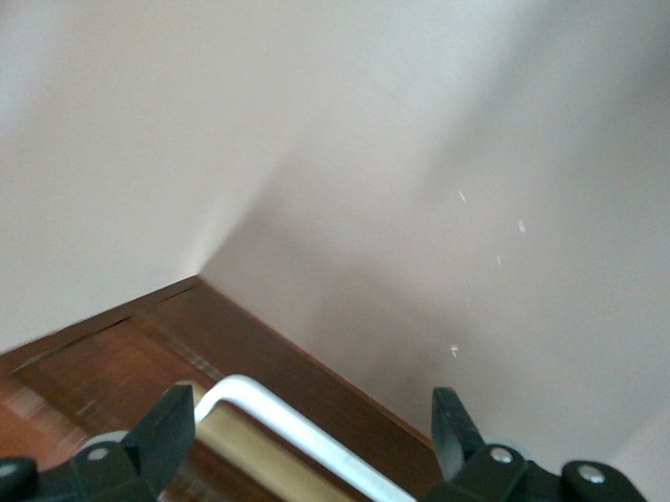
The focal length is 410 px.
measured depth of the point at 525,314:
350mm
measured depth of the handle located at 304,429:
227mm
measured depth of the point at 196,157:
376mm
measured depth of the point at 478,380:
366mm
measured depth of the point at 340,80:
343mm
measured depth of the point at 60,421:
185mm
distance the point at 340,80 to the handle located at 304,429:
274mm
